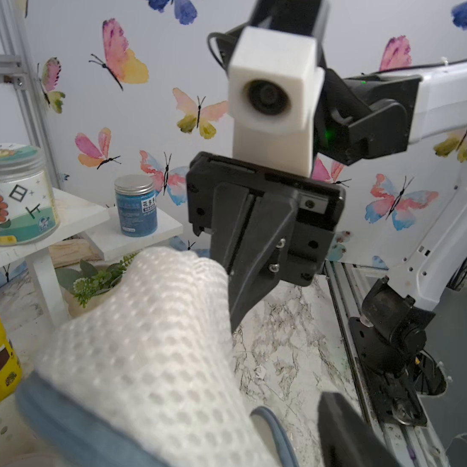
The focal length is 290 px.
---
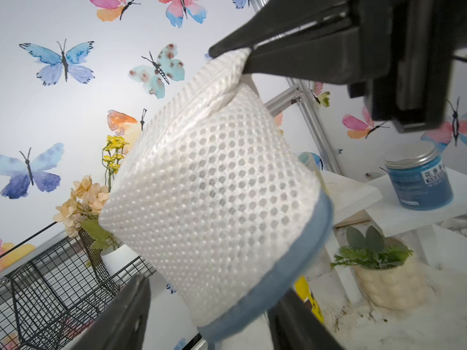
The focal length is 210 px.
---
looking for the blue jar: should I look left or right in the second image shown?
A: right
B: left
A: right
